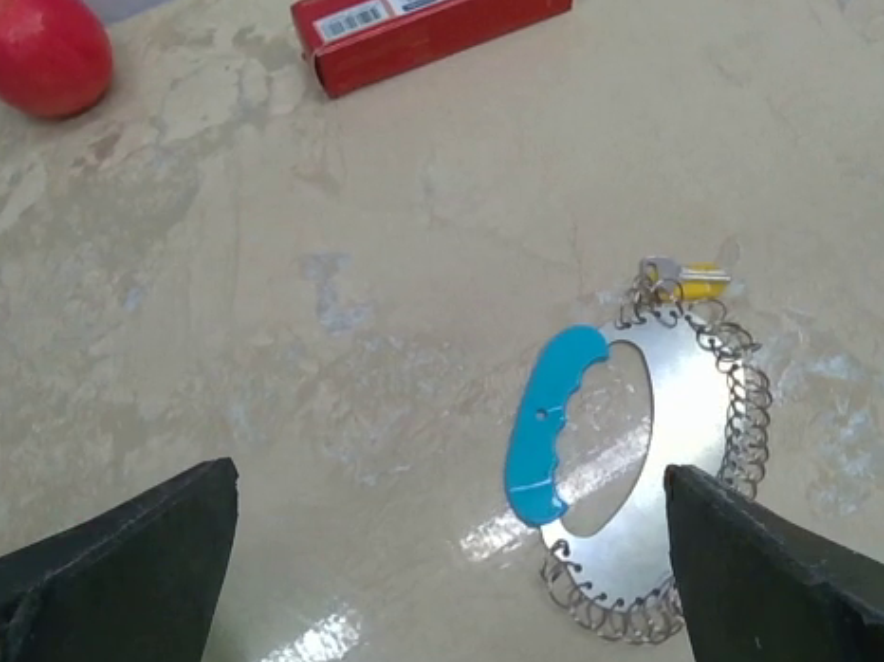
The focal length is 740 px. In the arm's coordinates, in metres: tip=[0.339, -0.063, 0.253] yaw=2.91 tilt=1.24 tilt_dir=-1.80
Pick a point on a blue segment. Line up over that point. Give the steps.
Blue segment: at (575, 348)
Where the gripper would land: (468, 591)
Offset right in the picture ≈ 0.059 m
Offset up in the picture ≈ 0.132 m
Picture right, in the arm's axes = (cos(yaw), sin(yaw)) = (cos(2.91), sin(2.91)) = (-0.973, 0.230)
Picture up, in the arm's axes = (-sin(yaw), cos(yaw)) = (-0.230, -0.973)
Move = offset right × picture right + offset up × picture up = 0.059 × (-0.973, 0.230) + 0.132 × (-0.230, -0.973) = (-0.088, -0.115) m
Goal = tip + move = (0.339, -0.063) + (-0.088, -0.115) = (0.251, -0.178) m
Distance to move = √((-0.088)² + (-0.115)²) = 0.145 m
Lined up before moving (within 0.02 m)? 0.145 ≥ 0.02, so no
